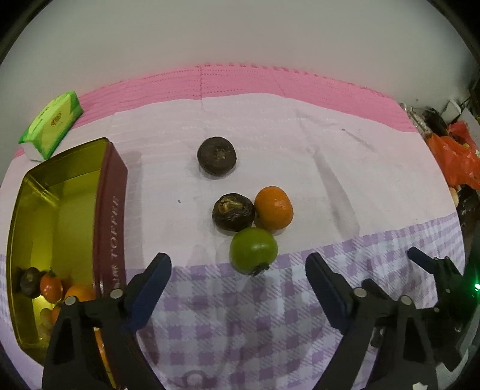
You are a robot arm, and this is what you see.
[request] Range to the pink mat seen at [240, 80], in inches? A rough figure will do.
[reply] 11 in
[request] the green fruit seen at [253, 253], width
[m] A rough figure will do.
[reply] 0.04 m
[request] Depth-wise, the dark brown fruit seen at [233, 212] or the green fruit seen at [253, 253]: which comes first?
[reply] the green fruit
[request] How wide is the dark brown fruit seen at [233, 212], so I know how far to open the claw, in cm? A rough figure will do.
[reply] 4 cm
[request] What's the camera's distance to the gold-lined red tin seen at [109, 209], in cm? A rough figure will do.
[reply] 13 cm
